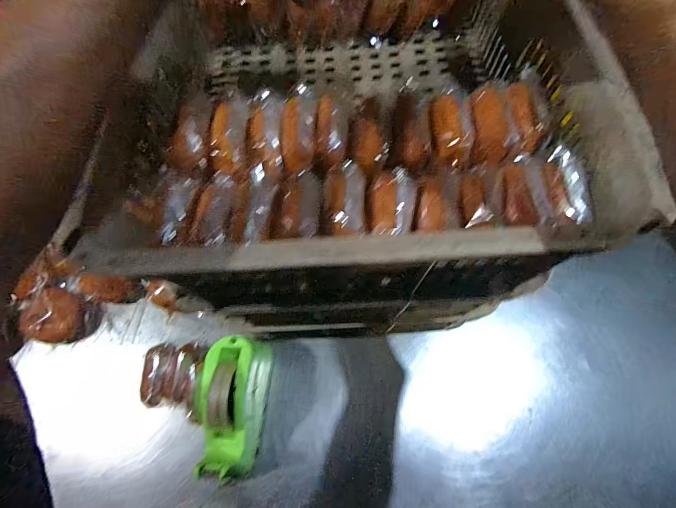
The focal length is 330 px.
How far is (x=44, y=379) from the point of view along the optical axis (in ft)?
1.874

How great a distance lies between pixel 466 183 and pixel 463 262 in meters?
0.069

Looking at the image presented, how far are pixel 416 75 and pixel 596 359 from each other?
21.02 inches

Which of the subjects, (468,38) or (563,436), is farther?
(563,436)

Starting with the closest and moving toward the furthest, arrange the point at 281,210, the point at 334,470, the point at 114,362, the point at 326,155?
the point at 281,210 → the point at 326,155 → the point at 334,470 → the point at 114,362

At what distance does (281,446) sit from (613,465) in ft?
1.664

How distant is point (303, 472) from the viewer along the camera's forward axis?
51.7 centimetres

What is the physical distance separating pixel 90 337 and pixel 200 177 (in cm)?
49.8

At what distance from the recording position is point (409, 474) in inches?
20.19

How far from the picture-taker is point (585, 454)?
517 mm

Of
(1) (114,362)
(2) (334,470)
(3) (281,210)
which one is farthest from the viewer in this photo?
(1) (114,362)

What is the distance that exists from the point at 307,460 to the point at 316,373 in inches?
5.14

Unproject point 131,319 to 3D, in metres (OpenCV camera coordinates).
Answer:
(-0.391, 0.123, 0.623)

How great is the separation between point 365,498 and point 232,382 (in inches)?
10.81

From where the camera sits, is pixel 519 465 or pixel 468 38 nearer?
pixel 468 38

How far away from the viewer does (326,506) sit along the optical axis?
1.635ft

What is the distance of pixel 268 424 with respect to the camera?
0.542m

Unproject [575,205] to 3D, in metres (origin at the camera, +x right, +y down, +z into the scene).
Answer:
(0.191, -0.039, 0.265)

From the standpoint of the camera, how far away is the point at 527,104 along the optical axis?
0.316m

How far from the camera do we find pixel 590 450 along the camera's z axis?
1.686ft

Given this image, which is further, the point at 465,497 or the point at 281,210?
the point at 465,497

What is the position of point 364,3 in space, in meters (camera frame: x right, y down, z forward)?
(0.035, -0.336, 0.443)

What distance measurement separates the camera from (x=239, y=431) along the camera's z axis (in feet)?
1.537
